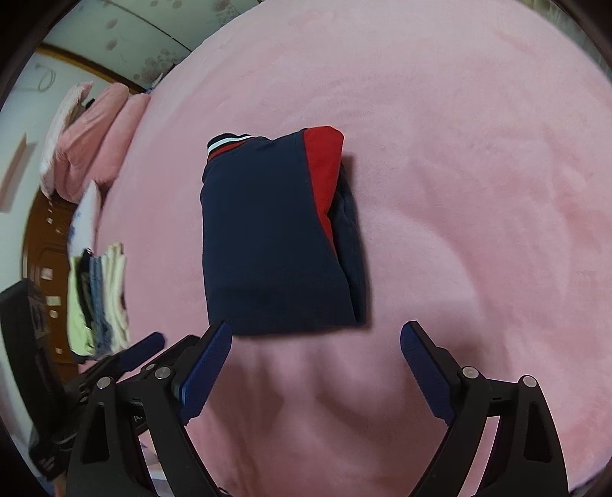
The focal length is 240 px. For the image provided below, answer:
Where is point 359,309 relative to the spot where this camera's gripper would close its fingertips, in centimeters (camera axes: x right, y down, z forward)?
(4.0, 0.2, 6.3)

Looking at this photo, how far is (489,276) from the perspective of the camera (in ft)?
0.533

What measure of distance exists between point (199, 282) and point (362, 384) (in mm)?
243

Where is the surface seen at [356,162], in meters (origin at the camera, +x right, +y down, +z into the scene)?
(0.049, -0.109, 0.235)

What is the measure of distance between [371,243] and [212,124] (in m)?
0.391

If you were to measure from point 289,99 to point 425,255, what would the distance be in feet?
1.006

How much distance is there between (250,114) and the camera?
13.10 inches

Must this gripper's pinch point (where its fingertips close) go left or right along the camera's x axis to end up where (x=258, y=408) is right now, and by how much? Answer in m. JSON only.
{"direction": "left", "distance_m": 0.060}

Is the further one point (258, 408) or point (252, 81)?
point (252, 81)

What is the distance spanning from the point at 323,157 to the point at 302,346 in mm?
178

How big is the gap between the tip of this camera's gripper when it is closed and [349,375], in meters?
0.100

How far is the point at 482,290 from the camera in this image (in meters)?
0.164

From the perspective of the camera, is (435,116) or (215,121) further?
(215,121)

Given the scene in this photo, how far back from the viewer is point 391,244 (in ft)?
0.680

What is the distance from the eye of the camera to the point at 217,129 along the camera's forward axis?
1.195 ft

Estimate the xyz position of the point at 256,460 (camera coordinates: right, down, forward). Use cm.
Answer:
(-6.7, 24.5, 21.0)

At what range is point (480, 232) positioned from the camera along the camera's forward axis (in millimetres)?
171

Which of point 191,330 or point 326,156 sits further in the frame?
point 191,330

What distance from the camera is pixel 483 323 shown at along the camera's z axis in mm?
158

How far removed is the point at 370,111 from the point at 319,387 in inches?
12.59

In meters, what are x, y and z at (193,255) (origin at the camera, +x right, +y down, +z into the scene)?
(-0.170, -0.011, 0.312)

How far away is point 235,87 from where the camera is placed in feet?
1.261

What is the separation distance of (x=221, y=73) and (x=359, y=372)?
0.709 meters

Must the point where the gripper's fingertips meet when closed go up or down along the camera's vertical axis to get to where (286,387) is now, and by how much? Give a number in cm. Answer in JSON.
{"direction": "down", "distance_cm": 9.1}

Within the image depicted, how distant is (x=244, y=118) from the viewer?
13.22 inches
